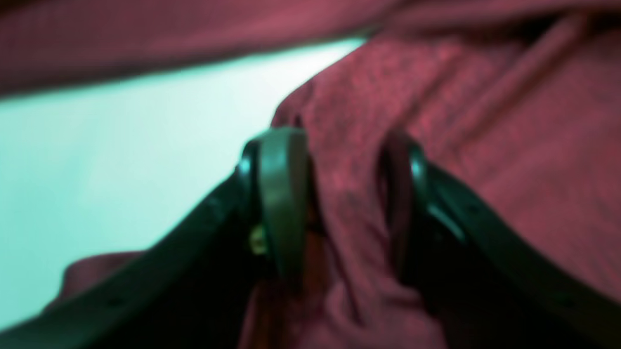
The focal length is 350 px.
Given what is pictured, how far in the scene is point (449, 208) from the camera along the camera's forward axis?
76mm

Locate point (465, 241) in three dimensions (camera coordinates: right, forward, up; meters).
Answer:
(0.032, 0.069, -0.014)

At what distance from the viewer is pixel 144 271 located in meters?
0.065

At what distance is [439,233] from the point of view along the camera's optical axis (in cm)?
7.8

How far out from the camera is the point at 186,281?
0.218ft

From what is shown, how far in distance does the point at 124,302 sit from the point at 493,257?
0.209 ft

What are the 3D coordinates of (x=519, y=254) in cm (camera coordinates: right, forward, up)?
(3.9, 6.1, -1.5)

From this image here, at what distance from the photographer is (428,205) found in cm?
8.0

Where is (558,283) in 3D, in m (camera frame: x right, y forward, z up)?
(0.042, 0.055, -0.018)

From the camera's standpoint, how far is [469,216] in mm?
73

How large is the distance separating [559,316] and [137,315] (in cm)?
6.4

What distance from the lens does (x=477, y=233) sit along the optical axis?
0.222 feet

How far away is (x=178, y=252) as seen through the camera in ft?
0.230

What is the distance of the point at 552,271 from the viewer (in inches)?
2.25
